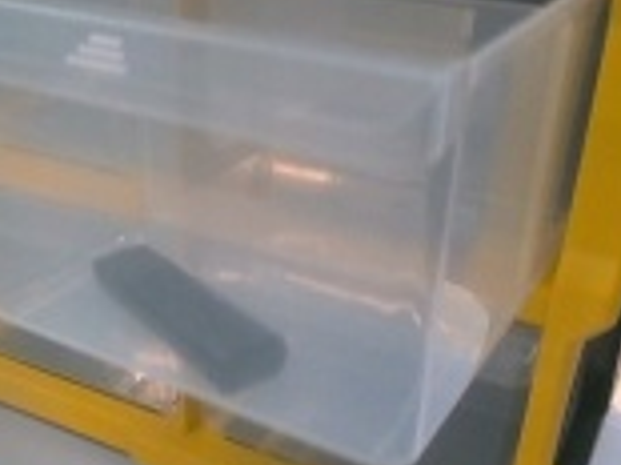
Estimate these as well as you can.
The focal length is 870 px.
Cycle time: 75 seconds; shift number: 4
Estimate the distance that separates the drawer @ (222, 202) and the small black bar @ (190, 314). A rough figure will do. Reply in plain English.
Straight line: 3 cm.
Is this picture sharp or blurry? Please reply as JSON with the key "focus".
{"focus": "blurry"}
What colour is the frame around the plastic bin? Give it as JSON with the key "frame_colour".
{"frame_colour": "yellow"}
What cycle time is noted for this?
The noted cycle time is 75 seconds.
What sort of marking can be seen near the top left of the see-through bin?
There is a small patch of pale, whitish lines that are too blurry to read.
